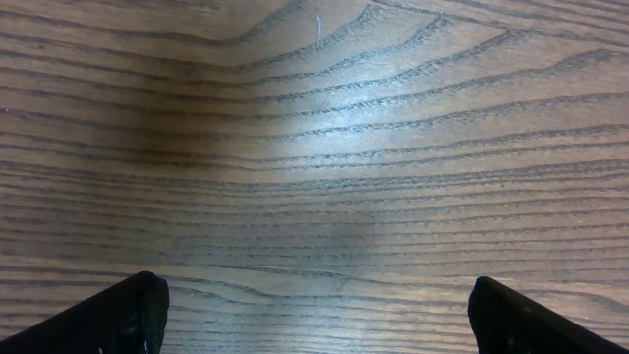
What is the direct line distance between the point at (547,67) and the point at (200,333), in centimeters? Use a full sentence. Measured in 3D, the distance from the point at (547,67) to the point at (200,333) is 20.7cm.
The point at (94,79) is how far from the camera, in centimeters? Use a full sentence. The camera is separated from the point at (94,79) by 12.5cm.
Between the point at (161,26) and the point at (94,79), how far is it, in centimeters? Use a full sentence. The distance separating the point at (94,79) and the point at (161,26) is roughly 3.4cm.
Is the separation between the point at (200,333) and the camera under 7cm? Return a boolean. false
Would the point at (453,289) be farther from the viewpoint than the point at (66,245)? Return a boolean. true
